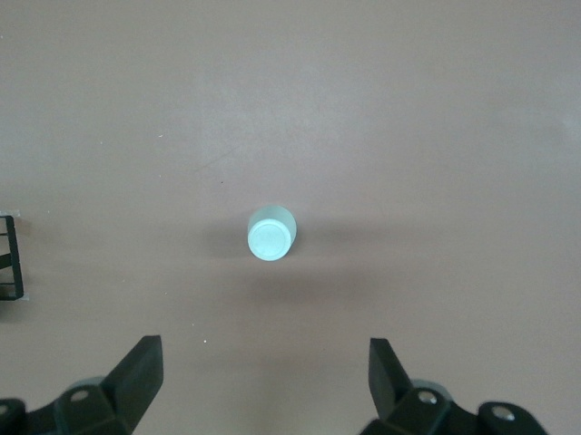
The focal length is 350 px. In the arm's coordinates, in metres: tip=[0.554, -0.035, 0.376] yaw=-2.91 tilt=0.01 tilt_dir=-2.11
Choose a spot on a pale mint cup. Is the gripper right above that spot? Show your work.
Pale mint cup: at (271, 235)
Spot straight below the gripper: (281, 240)
Gap right in the image ~ -0.012 m
Gap up in the image ~ 0.007 m
Image right, in the arm's axes = (cos(yaw), sin(yaw)) = (cos(-2.91), sin(-2.91)) = (-0.973, -0.230)
Image up, in the arm's axes = (-sin(yaw), cos(yaw)) = (0.230, -0.973)
Move = gap right * image right + gap up * image up = -0.012 * (-0.973, -0.230) + 0.007 * (0.230, -0.973) = (0.013, -0.004) m
Goal = tip + move = (0.554, -0.035) + (0.013, -0.004) = (0.567, -0.039) m
Distance to move = sqrt(0.013**2 + (-0.004)**2) = 0.014 m
Lined up (within 0.02 m)? 0.014 < 0.02, so yes
